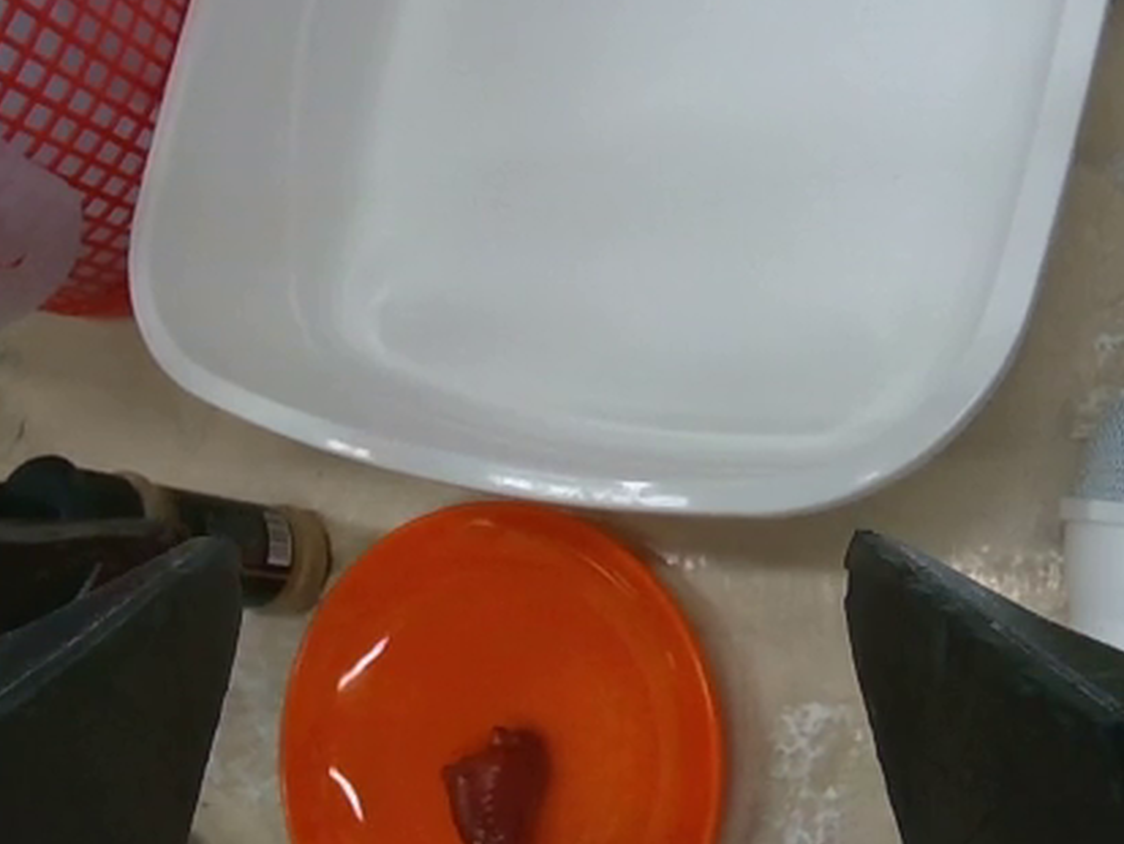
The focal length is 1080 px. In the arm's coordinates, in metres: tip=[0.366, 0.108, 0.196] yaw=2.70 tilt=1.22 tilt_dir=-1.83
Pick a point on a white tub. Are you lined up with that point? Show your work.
White tub: pixel (638, 140)
Where the gripper would land if lowered straight down: (827, 663)
Offset right in the image ≈ -0.047 m
Offset up in the image ≈ 0.175 m
Image right, in the arm's axes = (cos(yaw), sin(yaw)) = (cos(2.70), sin(2.70)) = (-0.904, 0.427)
Image up, in the arm's axes = (-sin(yaw), cos(yaw)) = (-0.427, -0.904)
Move = offset right × image right + offset up × image up = -0.047 × (-0.904, 0.427) + 0.175 × (-0.427, -0.904) = (-0.032, -0.178) m
Goal = tip + move = (0.366, 0.108) + (-0.032, -0.178) = (0.334, -0.070) m
Distance to move = √((-0.032)² + (-0.178)²) = 0.181 m
Lined up (within 0.02 m)? 0.181 ≥ 0.02, so no
